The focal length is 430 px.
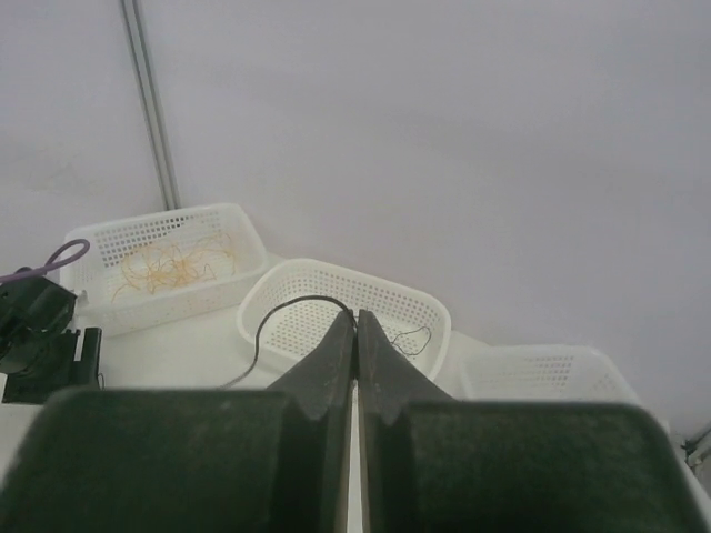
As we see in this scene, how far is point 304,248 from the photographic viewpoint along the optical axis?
945mm

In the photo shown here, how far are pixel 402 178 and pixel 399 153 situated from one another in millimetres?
43

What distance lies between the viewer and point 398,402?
0.238ft

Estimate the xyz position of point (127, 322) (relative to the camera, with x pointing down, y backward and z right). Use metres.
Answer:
(0.089, -0.760, -0.406)

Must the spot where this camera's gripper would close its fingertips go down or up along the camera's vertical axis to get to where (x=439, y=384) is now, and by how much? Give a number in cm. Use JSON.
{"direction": "down", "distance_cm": 18.1}

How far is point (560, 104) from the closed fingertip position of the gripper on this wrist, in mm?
547

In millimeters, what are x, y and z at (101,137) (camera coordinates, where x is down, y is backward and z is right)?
(-273, -869, -517)

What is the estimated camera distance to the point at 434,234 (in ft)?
2.513

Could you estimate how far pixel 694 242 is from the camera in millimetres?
576

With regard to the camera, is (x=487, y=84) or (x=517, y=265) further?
(x=517, y=265)

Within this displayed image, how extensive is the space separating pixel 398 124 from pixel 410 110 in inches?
1.25

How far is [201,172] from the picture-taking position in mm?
973

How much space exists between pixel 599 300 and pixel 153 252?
2.849 feet

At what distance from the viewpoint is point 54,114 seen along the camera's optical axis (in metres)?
0.776

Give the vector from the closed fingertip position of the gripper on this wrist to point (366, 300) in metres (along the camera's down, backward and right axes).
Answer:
(0.038, -0.713, 0.020)

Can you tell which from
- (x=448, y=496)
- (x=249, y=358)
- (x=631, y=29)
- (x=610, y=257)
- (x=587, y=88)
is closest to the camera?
(x=448, y=496)

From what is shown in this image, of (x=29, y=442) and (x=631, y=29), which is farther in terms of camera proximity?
(x=631, y=29)

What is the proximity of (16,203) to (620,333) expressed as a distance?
1.071m

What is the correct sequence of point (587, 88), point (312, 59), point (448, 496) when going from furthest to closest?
point (312, 59) → point (587, 88) → point (448, 496)

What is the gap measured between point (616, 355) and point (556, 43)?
0.504 meters

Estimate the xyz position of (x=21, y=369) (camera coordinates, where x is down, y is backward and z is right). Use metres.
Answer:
(0.116, -0.510, -0.399)

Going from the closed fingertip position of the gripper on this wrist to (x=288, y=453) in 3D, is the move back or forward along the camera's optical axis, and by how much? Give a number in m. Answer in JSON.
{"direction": "back", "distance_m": 0.110}

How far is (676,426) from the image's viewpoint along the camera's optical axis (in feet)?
2.445

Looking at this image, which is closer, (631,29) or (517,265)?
(631,29)

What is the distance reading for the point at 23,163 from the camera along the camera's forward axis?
0.761m

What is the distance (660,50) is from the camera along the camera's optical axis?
487 millimetres

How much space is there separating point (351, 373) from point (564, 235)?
0.653 metres
